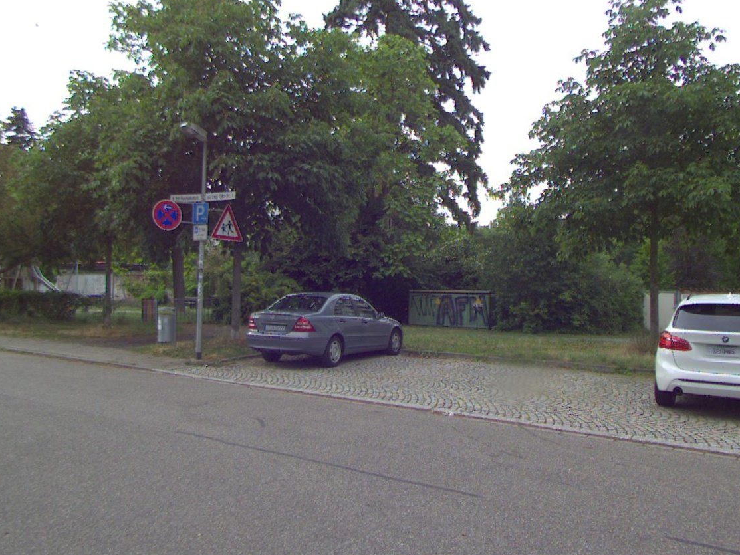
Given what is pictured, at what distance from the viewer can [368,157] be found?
16.2 meters

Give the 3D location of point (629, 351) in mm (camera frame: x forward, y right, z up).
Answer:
(13229, 5140, -1434)

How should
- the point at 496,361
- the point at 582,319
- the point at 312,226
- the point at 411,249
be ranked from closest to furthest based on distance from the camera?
the point at 496,361, the point at 312,226, the point at 582,319, the point at 411,249

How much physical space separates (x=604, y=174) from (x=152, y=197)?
9.94 m

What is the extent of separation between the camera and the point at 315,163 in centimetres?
1404

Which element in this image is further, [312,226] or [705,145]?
[312,226]

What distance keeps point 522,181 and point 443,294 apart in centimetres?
1074

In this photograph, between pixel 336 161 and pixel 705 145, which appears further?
pixel 336 161

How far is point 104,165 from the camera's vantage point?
15052mm

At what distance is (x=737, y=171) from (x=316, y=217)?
8.79 meters

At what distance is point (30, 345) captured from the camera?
1441 cm

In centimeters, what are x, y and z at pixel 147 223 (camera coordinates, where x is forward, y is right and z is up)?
(1516, -523, 121)

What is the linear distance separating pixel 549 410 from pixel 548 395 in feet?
3.60

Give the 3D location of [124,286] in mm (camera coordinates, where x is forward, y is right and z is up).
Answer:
(41358, -15772, -576)

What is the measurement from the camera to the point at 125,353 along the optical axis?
13.6m

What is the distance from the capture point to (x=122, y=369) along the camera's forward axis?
37.3 feet

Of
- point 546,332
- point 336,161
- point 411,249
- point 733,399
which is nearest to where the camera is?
point 733,399

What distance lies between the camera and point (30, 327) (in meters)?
18.3

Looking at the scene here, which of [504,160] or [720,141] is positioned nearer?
[720,141]

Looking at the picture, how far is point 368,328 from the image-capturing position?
14.3m

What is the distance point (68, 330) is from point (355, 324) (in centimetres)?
918

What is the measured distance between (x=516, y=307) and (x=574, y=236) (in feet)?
22.6

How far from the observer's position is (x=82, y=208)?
60.0 feet
